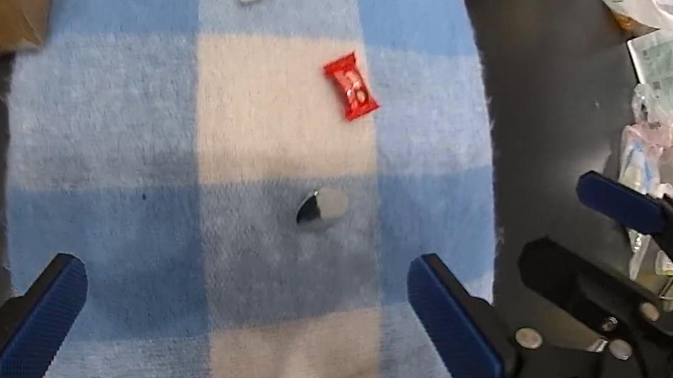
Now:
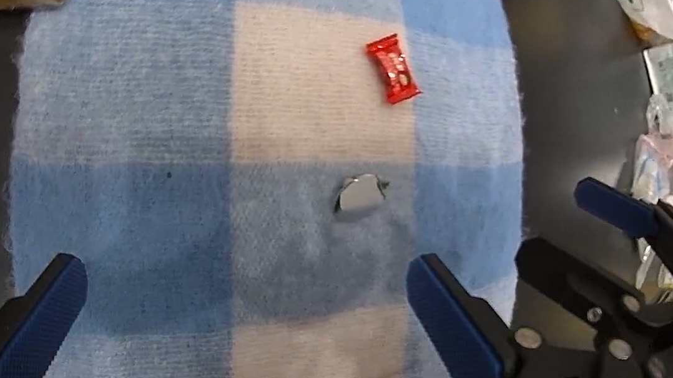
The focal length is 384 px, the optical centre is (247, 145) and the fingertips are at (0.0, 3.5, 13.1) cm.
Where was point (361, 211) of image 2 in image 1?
[325, 222]
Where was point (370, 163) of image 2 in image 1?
[332, 176]
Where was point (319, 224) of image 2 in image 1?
[284, 235]
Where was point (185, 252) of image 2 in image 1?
[162, 265]
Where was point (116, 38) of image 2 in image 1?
[92, 76]
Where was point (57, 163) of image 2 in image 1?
[45, 190]
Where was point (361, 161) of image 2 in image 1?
[323, 175]
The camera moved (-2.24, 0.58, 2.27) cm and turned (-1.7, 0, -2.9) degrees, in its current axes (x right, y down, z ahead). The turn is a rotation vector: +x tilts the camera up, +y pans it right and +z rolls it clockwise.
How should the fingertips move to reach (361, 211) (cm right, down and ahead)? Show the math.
Same point in image 1: (325, 222)
Lens distortion: too large to triangulate
Depth ~ 23.8 cm
Right of the camera ~ 7.4 cm
Down from the camera ~ 4.3 cm
Offset = (right, down, depth) - fingertips = (7.4, 4.3, 23.8) - (0.0, 3.5, 13.1) = (7.4, 0.8, 10.7) cm
Is that point where the fingertips would close? no
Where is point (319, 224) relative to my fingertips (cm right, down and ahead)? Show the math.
Same point in image 1: (284, 235)
Lens distortion: small
Corrected for the turn = (284, 235) rotated by (1.7, 0, 2.9) degrees = (279, 225)
Disparity in x = 279 - 319 = -40 px
Pixels from centre = 279 - 247 = 32 px
Depth = (focal length * move right - pixels from centre * move ahead) / disparity = (384 * (-2.24) - 32 * 2.27) / (-40) = (-860.16 - 72.64) / (-40) = -932.8 / (-40) = 23.3 cm
Right of the camera ~ 4.5 cm
Down from the camera ~ 4.9 cm
Offset = (right, down, depth) - fingertips = (4.5, 4.9, 23.3) - (0.0, 3.5, 13.1) = (4.5, 1.4, 10.2) cm
Is that point where the fingertips would close? no
